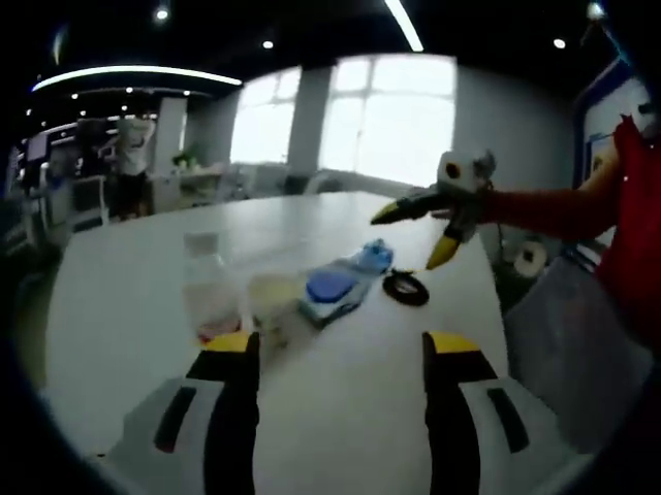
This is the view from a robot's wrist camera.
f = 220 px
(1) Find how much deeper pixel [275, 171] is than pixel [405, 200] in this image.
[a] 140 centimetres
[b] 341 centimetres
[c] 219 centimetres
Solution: [c]
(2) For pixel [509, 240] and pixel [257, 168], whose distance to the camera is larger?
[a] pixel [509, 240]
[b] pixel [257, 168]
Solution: [b]
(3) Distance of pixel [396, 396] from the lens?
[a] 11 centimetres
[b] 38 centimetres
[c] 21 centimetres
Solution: [c]
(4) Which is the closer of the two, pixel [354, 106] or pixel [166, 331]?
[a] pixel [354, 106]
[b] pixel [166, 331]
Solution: [b]
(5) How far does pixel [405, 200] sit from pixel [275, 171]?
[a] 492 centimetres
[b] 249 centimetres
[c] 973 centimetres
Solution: [b]
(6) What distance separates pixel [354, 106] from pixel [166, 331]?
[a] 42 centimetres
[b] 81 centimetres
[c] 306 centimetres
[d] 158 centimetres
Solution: [c]
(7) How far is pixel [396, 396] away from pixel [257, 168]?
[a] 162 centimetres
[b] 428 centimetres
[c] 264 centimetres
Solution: [c]
